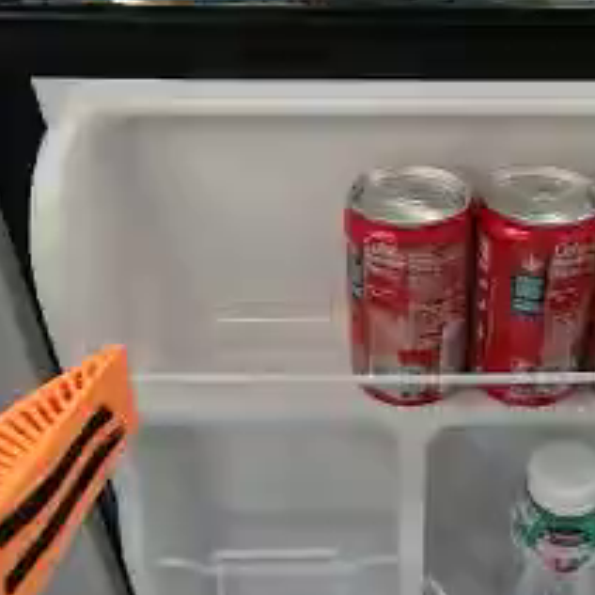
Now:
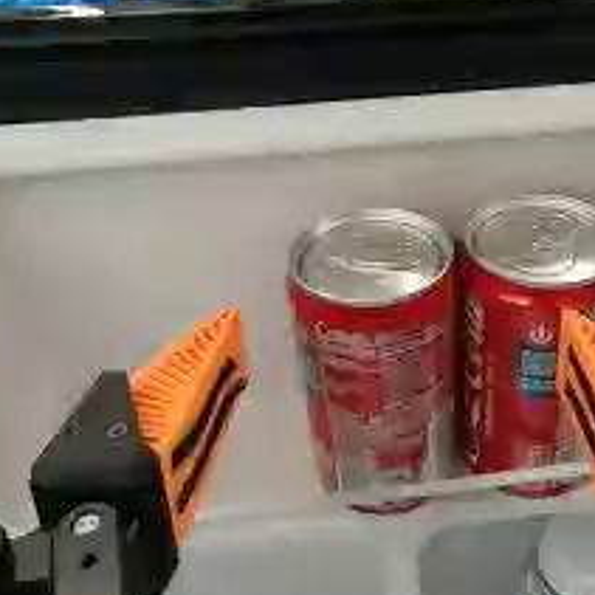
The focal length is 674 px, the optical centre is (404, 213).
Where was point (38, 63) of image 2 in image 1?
[185, 36]
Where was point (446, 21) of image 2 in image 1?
[480, 26]
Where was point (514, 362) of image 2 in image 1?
[511, 286]
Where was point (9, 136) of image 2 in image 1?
[158, 87]
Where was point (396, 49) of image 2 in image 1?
[441, 44]
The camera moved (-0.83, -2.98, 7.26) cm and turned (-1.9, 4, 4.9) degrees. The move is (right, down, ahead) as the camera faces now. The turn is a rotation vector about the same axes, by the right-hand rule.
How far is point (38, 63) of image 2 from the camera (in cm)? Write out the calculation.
Match in image 1: (185, 36)
Lens distortion: small
Corrected for the turn = (185, 36) rotated by (1.9, -4, -4.9) degrees = (113, 29)
Shift in x = 113 − 38 = 75 px
Pixels from centre = 113 − 404 = -291 px
Depth = (focal length × move right − pixels from centre × move ahead) / shift = (674 × (-0.83) − (-291) × 7.26) / 75 = (-559.42 − (-2112.66)) / 75 = 1553.24 / 75 = 20.7 cm
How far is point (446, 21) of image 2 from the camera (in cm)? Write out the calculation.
Match in image 1: (480, 26)
Lens distortion: small
Corrected for the turn = (480, 26) rotated by (1.9, -4, -4.9) degrees = (416, -1)
Shift in x = 416 − 446 = -30 px
Pixels from centre = 416 − 404 = 12 px
Depth = (focal length × move right − pixels from centre × move ahead) / shift = (674 × (-0.83) − 12 × 7.26) / (-30) = (-559.42 − 87.12) / (-30) = -646.54 / (-30) = 21.6 cm
